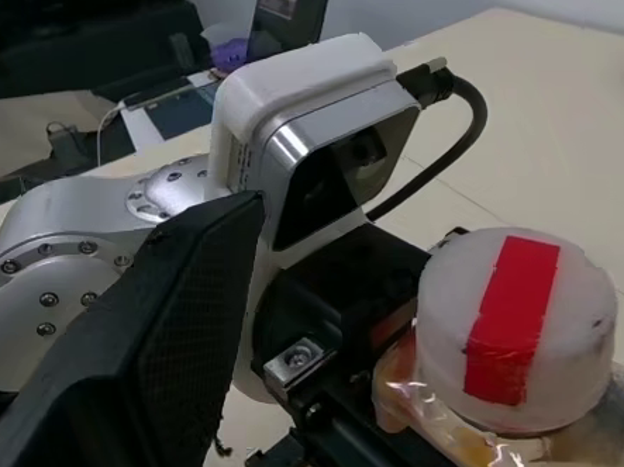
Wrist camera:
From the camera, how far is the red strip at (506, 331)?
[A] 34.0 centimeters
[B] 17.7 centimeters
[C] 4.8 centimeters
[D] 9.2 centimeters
D
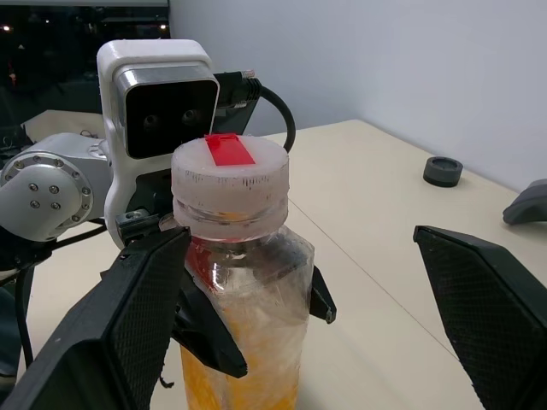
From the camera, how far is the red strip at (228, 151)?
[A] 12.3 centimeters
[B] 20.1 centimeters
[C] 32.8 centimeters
A
